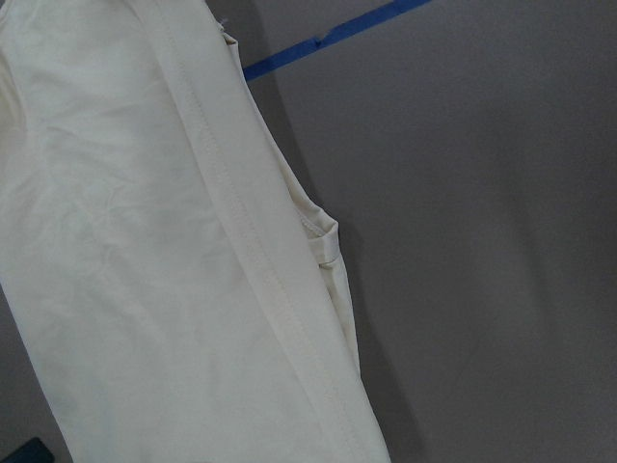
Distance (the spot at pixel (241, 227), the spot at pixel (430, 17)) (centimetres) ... 18
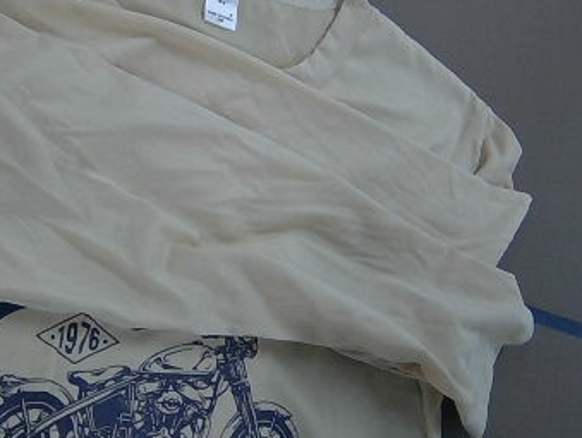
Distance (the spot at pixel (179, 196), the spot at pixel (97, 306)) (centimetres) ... 7
